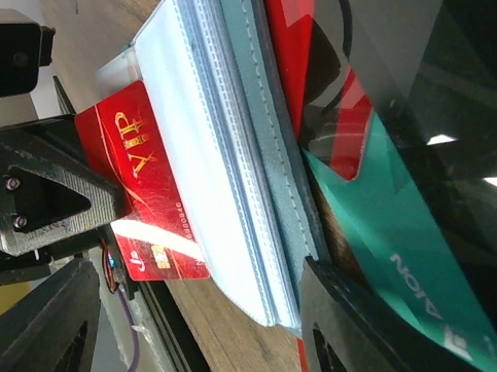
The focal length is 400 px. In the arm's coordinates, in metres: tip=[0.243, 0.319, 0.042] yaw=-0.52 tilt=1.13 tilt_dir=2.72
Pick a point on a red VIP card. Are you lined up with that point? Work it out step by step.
Red VIP card: pixel (118, 132)
Spot straight below the gripper: (280, 251)
Offset right in the image ≈ -0.096 m
Offset up in the image ≈ -0.010 m (as if seen from straight overhead; perspective puts the point's pixel above the landing spot)
Image right, in the arm's axes = (cos(yaw), sin(yaw)) = (cos(-0.52), sin(-0.52)) = (0.868, -0.497)
Image up, in the arm's axes = (-sin(yaw), cos(yaw)) = (0.497, 0.868)
Move = offset right × image right + offset up × image up = -0.096 × (0.868, -0.497) + (-0.010) × (0.497, 0.868) = (-0.088, 0.039) m
New position = tip + move = (0.243, 0.319) + (-0.088, 0.039) = (0.155, 0.358) m
Distance to move = √((-0.088)² + 0.039²) = 0.096 m
Lined up (within 0.02 m)? 0.096 ≥ 0.02, so no
